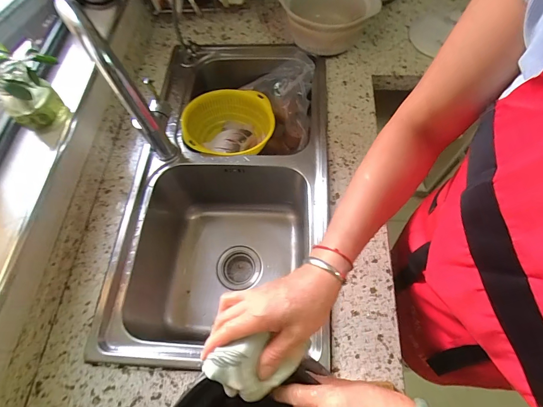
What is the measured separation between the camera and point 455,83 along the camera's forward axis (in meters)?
0.285

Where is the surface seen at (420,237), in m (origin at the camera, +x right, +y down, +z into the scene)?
(0.274, 0.063, 0.558)

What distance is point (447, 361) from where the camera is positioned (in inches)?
19.91

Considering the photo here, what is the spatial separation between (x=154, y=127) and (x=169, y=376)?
0.382m

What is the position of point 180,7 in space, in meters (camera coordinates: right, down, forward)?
(-0.238, -0.513, 0.805)

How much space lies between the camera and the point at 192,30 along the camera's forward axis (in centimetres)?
82.9

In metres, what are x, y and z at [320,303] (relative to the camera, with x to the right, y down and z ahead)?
(0.048, 0.098, 0.300)

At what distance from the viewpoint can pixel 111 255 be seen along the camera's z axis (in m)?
0.578

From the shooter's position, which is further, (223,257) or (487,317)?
(223,257)

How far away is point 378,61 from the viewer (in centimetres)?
75.9

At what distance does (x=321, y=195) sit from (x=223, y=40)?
51.2 cm

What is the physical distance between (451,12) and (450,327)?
798 millimetres

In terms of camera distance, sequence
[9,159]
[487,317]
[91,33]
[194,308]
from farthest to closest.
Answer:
[194,308], [9,159], [91,33], [487,317]

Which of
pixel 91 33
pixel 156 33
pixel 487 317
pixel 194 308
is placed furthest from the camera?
pixel 156 33

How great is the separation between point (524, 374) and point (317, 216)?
0.382 meters

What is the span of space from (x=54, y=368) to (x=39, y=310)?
0.096 meters

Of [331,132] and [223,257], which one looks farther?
[223,257]

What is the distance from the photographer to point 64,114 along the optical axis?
0.588 meters

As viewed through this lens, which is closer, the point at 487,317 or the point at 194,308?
the point at 487,317

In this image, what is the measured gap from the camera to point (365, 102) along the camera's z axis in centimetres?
70.1

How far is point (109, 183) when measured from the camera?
25.43 inches

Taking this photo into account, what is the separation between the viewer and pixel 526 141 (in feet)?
0.705

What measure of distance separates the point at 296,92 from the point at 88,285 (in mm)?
599
